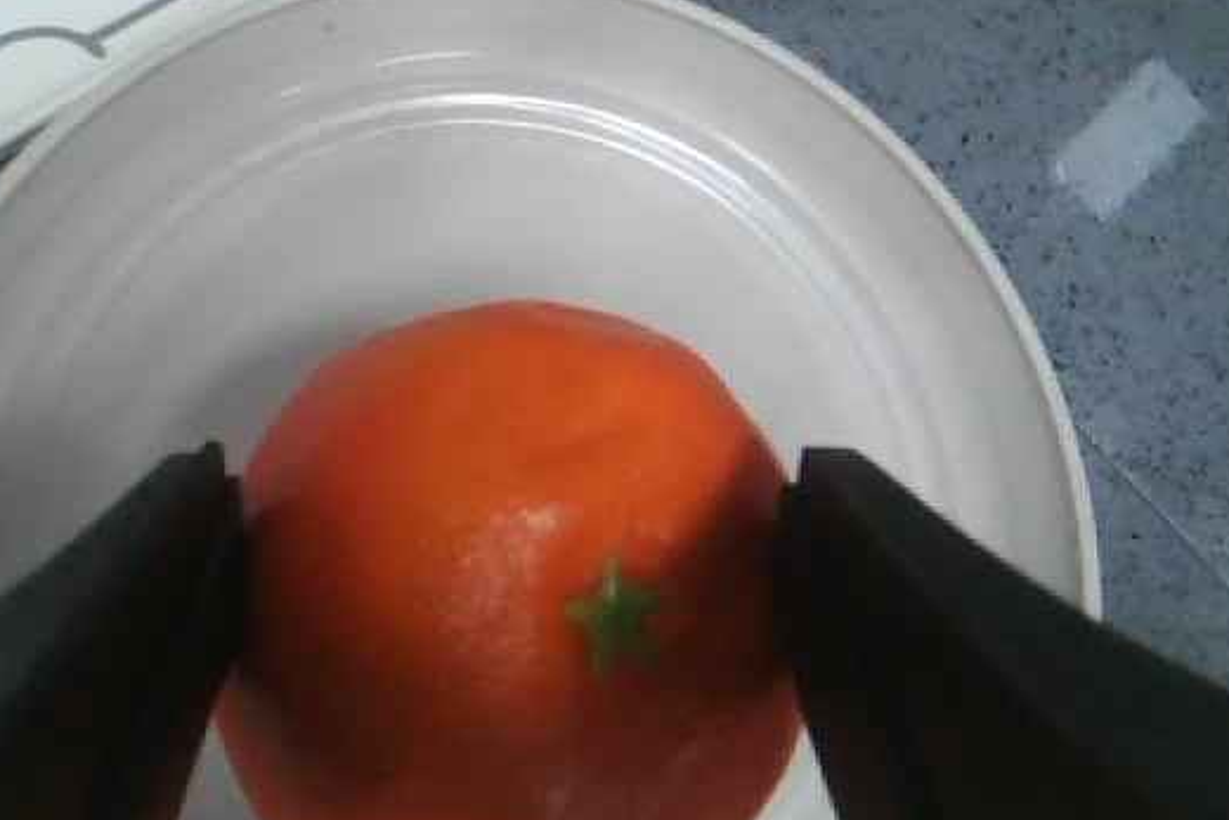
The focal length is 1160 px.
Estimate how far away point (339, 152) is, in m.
0.21
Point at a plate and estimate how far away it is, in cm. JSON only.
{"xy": [384, 147], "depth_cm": 21.3}
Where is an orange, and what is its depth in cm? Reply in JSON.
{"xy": [511, 672], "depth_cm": 10.1}
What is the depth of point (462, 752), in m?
0.10
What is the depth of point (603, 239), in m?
0.22
